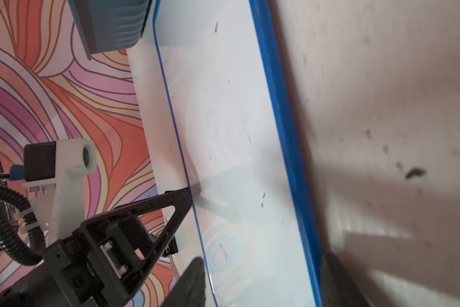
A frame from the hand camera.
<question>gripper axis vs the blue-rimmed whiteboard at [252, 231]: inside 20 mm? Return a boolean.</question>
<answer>false</answer>
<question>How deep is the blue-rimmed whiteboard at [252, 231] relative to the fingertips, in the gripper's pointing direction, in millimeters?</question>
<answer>60 mm</answer>
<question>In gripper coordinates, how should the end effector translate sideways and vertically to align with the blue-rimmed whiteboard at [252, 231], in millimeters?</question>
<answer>left: 9 mm, then down: 47 mm</answer>
